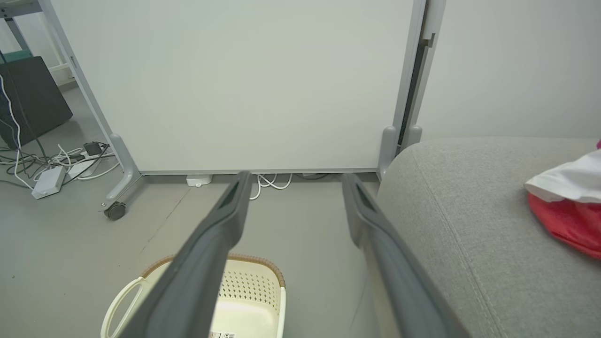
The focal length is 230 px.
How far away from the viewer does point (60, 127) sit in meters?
1.554

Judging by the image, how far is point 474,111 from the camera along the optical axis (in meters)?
0.687

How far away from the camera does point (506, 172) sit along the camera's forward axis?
32.0cm

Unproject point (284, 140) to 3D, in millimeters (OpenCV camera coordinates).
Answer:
(-49, -92, 786)

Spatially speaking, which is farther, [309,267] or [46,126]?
[46,126]

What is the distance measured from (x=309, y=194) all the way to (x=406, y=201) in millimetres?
506

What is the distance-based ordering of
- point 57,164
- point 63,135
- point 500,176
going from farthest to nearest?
point 63,135, point 57,164, point 500,176

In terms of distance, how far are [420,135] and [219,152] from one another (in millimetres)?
693

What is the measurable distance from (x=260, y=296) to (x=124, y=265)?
0.443 metres

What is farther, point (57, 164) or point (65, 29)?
point (57, 164)

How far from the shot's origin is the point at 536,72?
59.8 centimetres

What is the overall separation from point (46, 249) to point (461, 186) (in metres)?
1.153

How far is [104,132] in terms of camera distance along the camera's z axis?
2.661 ft

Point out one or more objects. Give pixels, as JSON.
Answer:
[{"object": "clothing", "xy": [565, 207]}]

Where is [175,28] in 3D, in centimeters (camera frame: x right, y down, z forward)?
(-33.5, -37.5, 60.8)

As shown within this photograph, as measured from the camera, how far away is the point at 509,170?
1.059ft

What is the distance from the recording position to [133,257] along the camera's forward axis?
0.667m

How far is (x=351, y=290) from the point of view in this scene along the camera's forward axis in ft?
1.839
